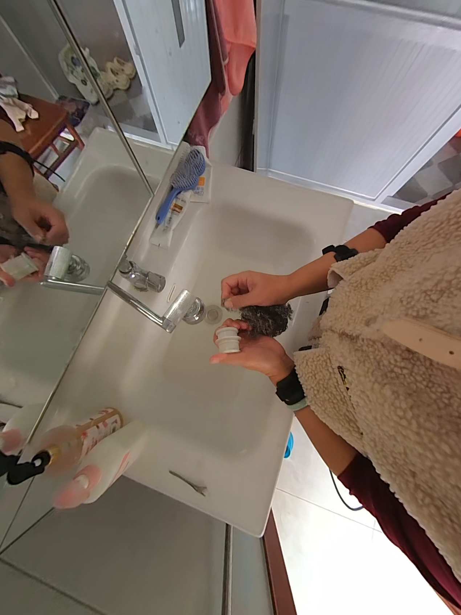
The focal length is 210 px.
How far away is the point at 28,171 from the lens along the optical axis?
436 mm

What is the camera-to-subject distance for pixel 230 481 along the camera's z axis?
1.409 ft

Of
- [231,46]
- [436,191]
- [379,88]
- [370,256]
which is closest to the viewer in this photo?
[370,256]

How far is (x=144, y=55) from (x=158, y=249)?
1540 millimetres

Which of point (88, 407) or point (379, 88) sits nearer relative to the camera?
point (88, 407)

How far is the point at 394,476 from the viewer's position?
17.7 cm

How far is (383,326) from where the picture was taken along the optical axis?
21.2cm

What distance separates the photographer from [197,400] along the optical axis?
0.551m

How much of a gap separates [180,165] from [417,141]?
4.688 ft

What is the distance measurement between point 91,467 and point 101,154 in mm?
772

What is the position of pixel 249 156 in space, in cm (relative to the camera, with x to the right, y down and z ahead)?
(10.7, -86.9, 119.4)

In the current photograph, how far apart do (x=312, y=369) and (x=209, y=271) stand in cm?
42.4

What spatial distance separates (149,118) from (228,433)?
2.343 metres

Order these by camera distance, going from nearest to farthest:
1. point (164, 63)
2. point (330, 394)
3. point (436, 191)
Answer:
1. point (330, 394)
2. point (164, 63)
3. point (436, 191)

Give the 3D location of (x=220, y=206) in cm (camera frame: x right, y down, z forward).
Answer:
(-2.7, -27.9, 57.6)

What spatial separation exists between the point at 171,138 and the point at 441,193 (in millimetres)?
2223

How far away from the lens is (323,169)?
1461mm

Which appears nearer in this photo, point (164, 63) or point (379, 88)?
point (379, 88)

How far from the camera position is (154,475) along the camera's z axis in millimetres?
426

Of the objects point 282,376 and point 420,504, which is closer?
point 420,504

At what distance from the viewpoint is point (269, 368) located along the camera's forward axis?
0.337m

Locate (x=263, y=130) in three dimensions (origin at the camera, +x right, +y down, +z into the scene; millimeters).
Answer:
(211, -1124, 1317)

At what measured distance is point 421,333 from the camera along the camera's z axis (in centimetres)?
17.9
